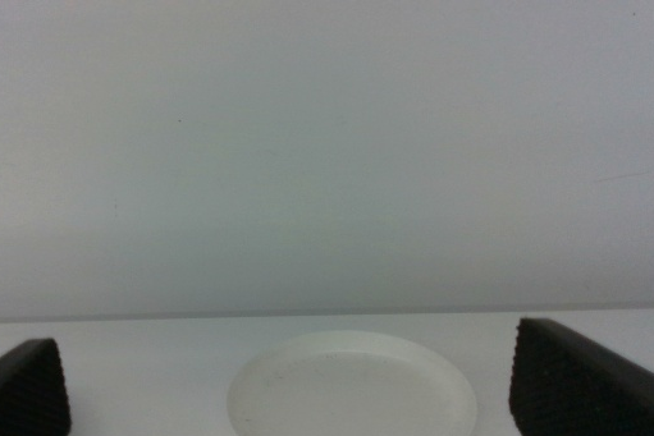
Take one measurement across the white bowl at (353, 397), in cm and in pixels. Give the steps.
True span ≈ 19.7 cm
Opposite edges: (228, 395), (474, 395)
Span in the image = 474 - 228 = 246 px
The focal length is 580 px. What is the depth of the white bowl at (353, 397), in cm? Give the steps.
Distance from the camera = focal length · true span / span in the image = 580 · 19.7 / 246 = 46.4 cm
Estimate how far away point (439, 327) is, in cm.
58.8
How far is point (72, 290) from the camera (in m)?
0.678
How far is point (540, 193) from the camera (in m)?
0.616
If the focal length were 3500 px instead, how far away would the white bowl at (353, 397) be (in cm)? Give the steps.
Distance from the camera = focal length · true span / span in the image = 3500 · 19.7 / 246 = 280.3 cm
